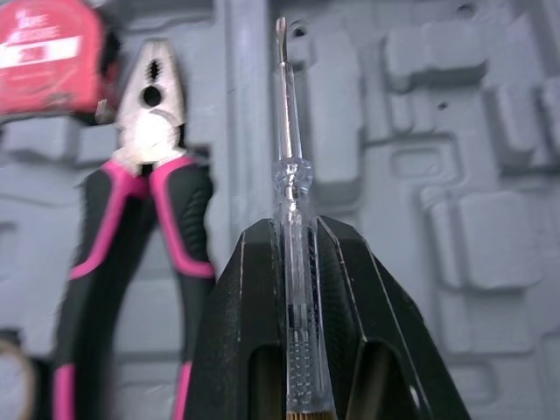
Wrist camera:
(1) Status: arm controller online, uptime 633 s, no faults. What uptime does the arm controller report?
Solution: The arm controller reports an uptime of 633 s.
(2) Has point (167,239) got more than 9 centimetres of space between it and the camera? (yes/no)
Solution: Yes.
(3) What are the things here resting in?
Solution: A grey molded toolbox tray
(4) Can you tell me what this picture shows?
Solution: A black gripper holds a clear-handled screwdriver above a grey molded tray, with pink and black pliers and a red tape measure off to the left.
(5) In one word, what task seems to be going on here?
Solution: Grasping
